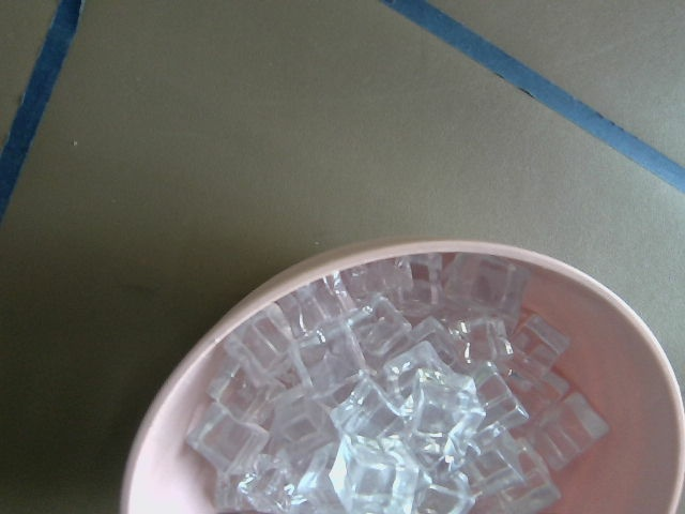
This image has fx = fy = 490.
Question: What's the grasp width for the ice at [569, 427] in centimeters? A rough figure will do.
Answer: 3 centimetres

